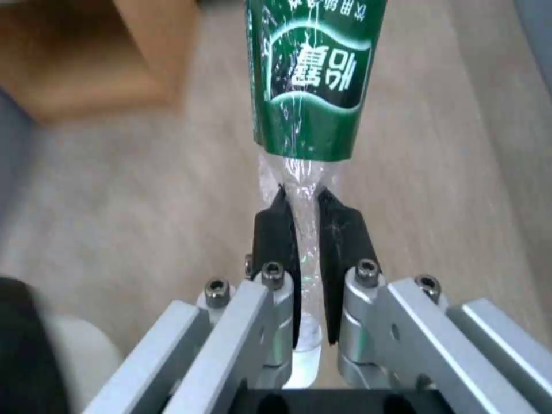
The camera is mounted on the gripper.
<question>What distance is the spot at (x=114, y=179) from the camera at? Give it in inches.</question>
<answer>Estimated at 29.9in.</answer>
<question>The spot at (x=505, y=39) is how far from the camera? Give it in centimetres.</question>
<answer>Close to 70.9cm.</answer>
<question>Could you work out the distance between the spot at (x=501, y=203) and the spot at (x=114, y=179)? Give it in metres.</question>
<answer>About 0.905m apart.</answer>
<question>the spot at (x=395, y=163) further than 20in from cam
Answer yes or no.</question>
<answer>yes</answer>
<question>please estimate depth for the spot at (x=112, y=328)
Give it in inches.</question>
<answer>22.7in, roughly.</answer>
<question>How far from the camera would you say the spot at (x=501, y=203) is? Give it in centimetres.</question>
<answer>The depth is 54.1cm.</answer>
